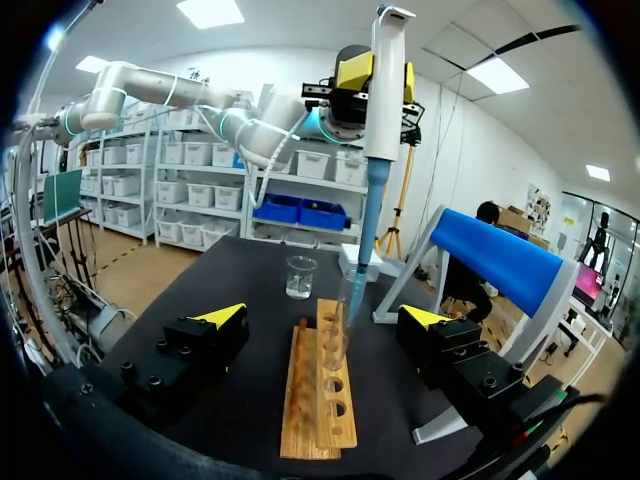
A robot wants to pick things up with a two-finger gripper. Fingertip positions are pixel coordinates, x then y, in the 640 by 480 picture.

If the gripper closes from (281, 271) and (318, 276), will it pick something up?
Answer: Yes

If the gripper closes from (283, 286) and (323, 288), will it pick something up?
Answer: No

